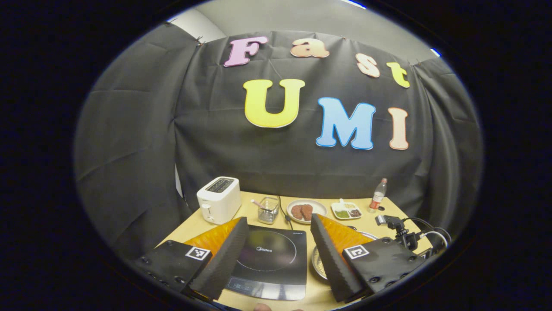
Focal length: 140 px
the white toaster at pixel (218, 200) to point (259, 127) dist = 50.1 cm.
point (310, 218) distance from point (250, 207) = 33.7 cm.
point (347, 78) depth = 63.5 cm.
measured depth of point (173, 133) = 76.9 cm.
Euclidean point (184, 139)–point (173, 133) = 10.6 cm.
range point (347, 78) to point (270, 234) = 102.2 cm.
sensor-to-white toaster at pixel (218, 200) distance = 50.5 cm.
